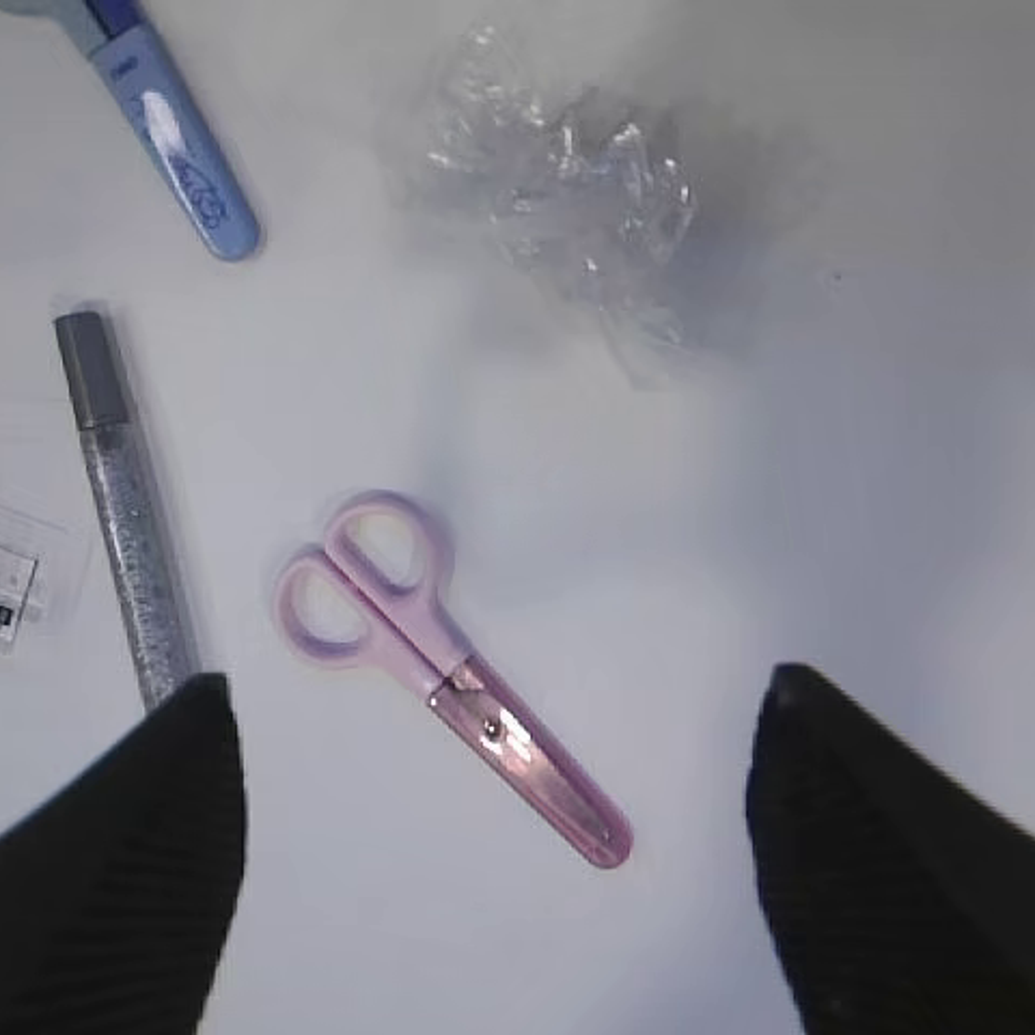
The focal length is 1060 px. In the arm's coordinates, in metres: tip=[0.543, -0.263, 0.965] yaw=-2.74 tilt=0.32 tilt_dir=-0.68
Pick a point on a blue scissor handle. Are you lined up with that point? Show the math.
Blue scissor handle: at (139, 70)
Going straight down, the gripper lands at: (574, 483)
Gap right in the image ≈ -0.121 m
Gap up in the image ≈ 0.112 m
Image right, in the arm's axes = (cos(yaw), sin(yaw)) = (cos(-2.74), sin(-2.74)) = (-0.920, -0.391)
Image up, in the arm's axes = (-sin(yaw), cos(yaw)) = (0.391, -0.920)
Move = gap right × image right + gap up × image up = -0.121 × (-0.920, -0.391) + 0.112 × (0.391, -0.920) = (0.155, -0.056) m
Target = tip + move = (0.543, -0.263) + (0.155, -0.056) = (0.698, -0.319) m
Distance to move = √(0.155² + (-0.056)²) = 0.165 m
Lined up (within 0.02 m)? 0.165 ≥ 0.02, so no
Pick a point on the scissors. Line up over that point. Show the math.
Scissors: at (412, 641)
Going straight down, the gripper lands at: (574, 483)
Gap right in the image ≈ -0.044 m
Gap up in the image ≈ -0.044 m
Image right, in the arm's axes = (cos(yaw), sin(yaw)) = (cos(-2.74), sin(-2.74)) = (-0.920, -0.391)
Image up, in the arm's axes = (-sin(yaw), cos(yaw)) = (0.391, -0.920)
Move = gap right × image right + gap up × image up = -0.044 × (-0.920, -0.391) + (-0.044) × (0.391, -0.920) = (0.023, 0.058) m
Target = tip + move = (0.543, -0.263) + (0.023, 0.058) = (0.566, -0.205) m
Distance to move = √(0.023² + 0.058²) = 0.062 m
Lined up to begin with (within 0.02 m)? 0.062 ≥ 0.02, so no
